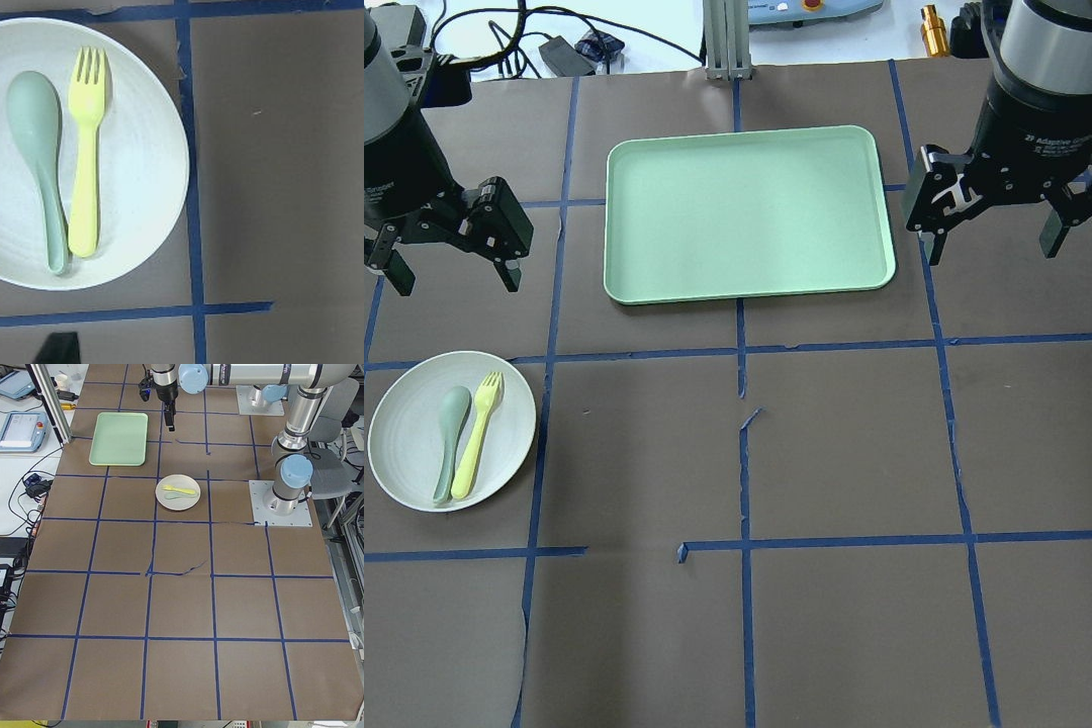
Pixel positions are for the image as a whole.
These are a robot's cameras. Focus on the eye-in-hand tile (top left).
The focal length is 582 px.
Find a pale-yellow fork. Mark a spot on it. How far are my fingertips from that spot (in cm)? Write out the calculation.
Where the fingertips would meet: at (253, 342), depth: about 15.9 cm
Pale-yellow fork: at (84, 173), depth: about 42.2 cm
Ahead = object depth - fingertip depth = 42.2 - 15.9 = 26.3 cm
Right of the fingertips: about -10.3 cm
Down from the fingertips: about -5.9 cm
Distance = sqrt(ahead^2 + right^2 + down^2) = sqrt(26.3^2 + (-10.3)^2 + (-5.9)^2) = 28.9 cm
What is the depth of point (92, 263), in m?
0.449
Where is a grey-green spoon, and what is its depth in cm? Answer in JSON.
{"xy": [46, 154], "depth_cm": 41.3}
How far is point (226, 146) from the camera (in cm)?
43.3
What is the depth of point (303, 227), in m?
0.460
